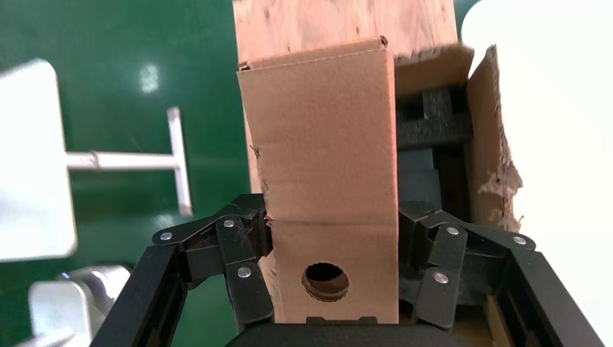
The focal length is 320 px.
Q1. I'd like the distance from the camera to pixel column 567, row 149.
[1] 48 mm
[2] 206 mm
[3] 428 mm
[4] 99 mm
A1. 3

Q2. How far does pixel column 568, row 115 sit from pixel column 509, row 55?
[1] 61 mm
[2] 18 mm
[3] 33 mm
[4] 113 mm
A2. 4

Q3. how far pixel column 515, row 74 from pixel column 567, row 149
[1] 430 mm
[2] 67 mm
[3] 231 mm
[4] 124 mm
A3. 4

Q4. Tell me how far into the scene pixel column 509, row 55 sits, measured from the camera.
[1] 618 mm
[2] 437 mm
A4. 2

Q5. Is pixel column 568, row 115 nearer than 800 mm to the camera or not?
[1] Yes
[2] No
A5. 1

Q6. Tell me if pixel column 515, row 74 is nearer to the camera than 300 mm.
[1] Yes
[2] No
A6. 2

